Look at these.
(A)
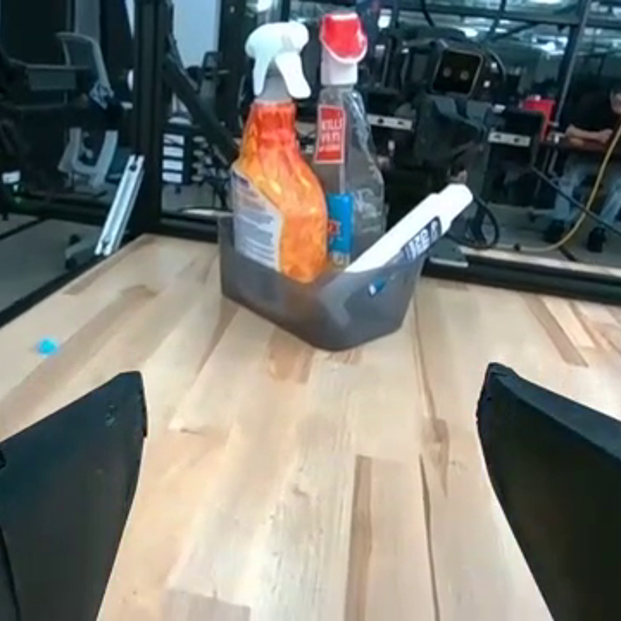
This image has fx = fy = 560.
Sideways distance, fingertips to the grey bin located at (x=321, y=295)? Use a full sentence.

Compared with the fingertips, the grey bin located at (x=321, y=295) sits off to the side by 1.5 inches right.

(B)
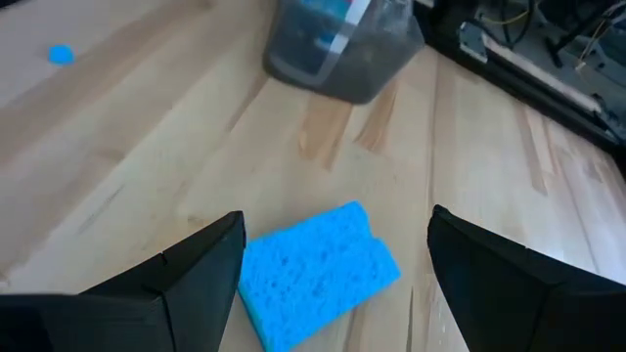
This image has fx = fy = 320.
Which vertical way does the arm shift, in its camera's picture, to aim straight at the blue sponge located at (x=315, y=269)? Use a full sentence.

For the fingers to point right at the blue sponge located at (x=315, y=269), the wrist-cam view says move down.

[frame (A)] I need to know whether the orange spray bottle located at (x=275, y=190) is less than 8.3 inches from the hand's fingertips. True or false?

false

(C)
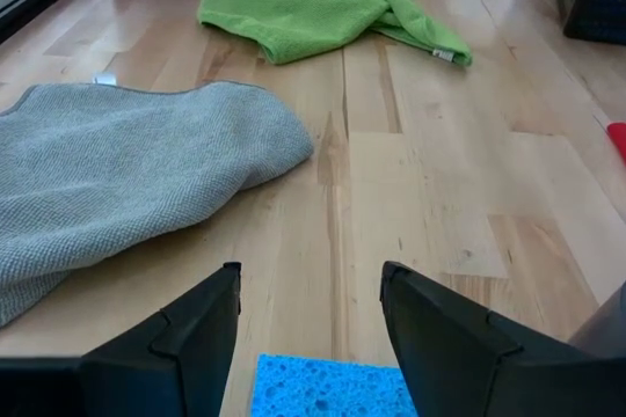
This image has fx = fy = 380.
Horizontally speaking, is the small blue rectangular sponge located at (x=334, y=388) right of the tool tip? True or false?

true

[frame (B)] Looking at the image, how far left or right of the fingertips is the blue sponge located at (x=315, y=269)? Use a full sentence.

The side-to-side move that centers the gripper on the blue sponge located at (x=315, y=269) is 0.3 inches left.

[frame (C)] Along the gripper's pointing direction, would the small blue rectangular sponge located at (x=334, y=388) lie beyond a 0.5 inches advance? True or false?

true

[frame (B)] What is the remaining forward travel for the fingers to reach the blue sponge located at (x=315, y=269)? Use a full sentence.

The gripper's remaining advance to be level with the blue sponge located at (x=315, y=269) is 2.8 inches.

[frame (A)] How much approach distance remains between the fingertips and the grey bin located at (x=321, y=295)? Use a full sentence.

The fingertips would come level with the grey bin located at (x=321, y=295) after a forward move of 15.3 inches.

